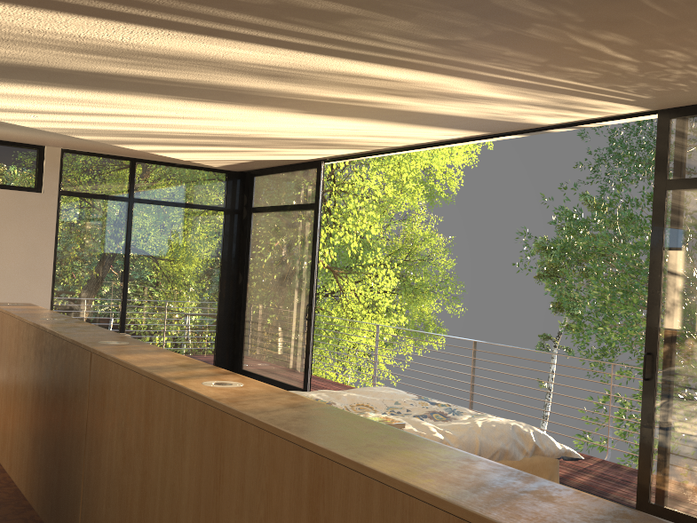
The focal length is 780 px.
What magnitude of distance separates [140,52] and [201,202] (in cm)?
743

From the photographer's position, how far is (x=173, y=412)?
8.74 feet

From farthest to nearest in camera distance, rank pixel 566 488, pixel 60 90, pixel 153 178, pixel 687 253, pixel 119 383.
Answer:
pixel 153 178, pixel 687 253, pixel 119 383, pixel 60 90, pixel 566 488

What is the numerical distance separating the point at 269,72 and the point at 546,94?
158cm

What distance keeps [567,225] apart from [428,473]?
1156 centimetres

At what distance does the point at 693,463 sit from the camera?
441 centimetres

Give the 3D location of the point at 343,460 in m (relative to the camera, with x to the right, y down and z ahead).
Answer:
(-0.01, 0.45, 1.77)

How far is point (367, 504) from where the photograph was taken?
1685 mm

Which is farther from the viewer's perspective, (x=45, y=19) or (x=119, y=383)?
(x=119, y=383)

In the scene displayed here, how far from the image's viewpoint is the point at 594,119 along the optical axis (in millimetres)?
5127

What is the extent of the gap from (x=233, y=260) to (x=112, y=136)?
5375 millimetres

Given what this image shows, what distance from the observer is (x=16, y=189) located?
327 inches

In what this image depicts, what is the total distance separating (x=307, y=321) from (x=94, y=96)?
5.50m

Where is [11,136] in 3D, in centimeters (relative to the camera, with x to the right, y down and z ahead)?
(-250, -93, 592)

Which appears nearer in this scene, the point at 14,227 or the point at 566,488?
the point at 566,488

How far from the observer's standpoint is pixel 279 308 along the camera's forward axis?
28.6ft

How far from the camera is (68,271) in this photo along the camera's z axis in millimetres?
8641

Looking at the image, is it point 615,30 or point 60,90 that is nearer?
point 615,30

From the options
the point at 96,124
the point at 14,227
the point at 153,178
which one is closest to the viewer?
the point at 96,124

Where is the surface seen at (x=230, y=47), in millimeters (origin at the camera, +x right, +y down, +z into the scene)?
(-314, -571, 2106)

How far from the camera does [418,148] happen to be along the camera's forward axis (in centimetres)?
687

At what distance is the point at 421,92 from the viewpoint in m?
3.26

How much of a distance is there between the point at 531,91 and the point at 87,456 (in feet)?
8.31
